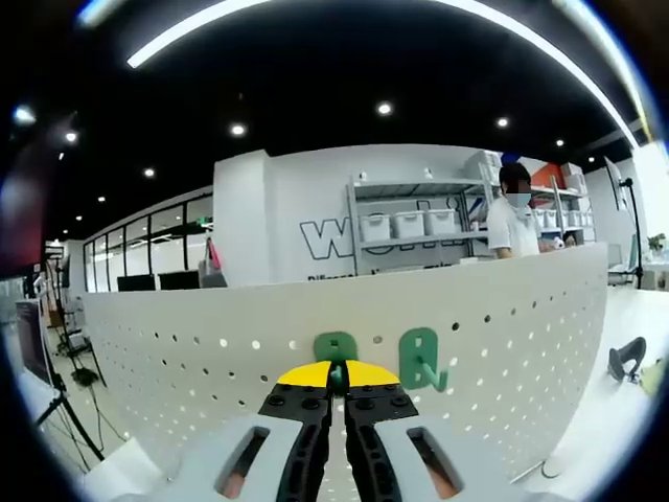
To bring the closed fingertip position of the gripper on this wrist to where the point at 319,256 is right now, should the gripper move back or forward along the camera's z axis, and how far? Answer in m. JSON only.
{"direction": "forward", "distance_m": 2.422}

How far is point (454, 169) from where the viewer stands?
255.1 cm

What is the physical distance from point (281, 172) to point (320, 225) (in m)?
0.879

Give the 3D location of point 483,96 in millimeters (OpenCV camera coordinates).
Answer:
(1824, -2031, 1746)

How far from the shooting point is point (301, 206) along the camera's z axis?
8.440 feet

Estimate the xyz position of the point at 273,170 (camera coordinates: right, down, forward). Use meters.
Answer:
(-0.830, -1.126, 2.604)

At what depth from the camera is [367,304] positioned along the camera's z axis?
4.89 inches

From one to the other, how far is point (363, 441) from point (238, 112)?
290.7 cm

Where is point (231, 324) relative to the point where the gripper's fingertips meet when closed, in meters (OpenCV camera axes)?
(-0.081, -0.012, 0.001)

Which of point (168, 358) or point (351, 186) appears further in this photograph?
point (351, 186)

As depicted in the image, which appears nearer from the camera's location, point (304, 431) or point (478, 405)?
point (304, 431)

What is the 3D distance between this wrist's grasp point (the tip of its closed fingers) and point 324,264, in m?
2.424

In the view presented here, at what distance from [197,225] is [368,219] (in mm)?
2823

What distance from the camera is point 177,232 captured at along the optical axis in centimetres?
310.3

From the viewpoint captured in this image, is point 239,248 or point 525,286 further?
point 239,248

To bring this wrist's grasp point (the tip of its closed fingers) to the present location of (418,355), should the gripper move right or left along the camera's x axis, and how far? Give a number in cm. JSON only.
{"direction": "right", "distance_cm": 3.9}

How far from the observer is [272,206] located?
252.5 cm

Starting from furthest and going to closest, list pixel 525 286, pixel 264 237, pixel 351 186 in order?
pixel 264 237
pixel 351 186
pixel 525 286

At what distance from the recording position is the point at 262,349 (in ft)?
0.419

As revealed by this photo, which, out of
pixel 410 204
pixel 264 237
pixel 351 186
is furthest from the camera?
pixel 410 204

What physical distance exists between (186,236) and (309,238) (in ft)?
7.523

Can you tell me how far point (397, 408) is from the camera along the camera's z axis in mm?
65

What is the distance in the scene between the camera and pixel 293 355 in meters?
0.127

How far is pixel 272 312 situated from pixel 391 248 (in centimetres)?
243.3

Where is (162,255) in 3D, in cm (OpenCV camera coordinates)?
(-320.7, -5.3, 311.5)

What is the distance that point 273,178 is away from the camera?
8.505 ft

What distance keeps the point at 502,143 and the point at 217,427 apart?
4.295 m
